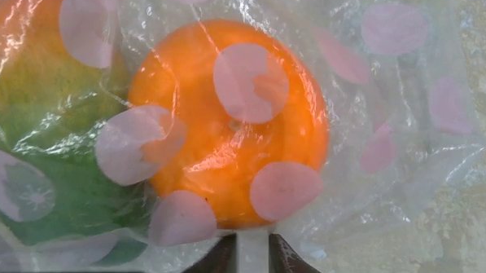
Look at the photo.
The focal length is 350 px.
the orange fruit located at 233,144 distance from lens: 0.11 metres
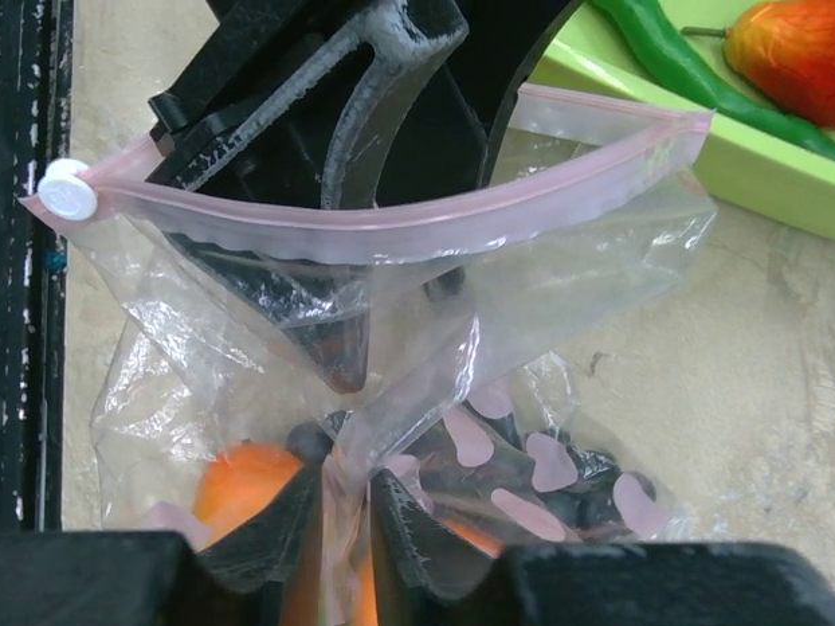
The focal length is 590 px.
the green tray located at 765,175 distance from lens: 0.23 metres
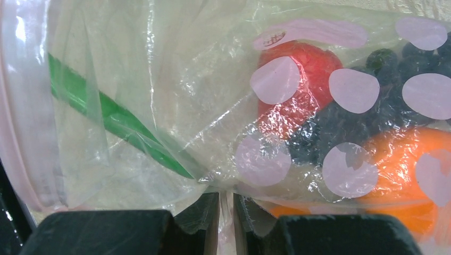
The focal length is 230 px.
the red fruit located at 284,116 distance from lens: 0.13 metres
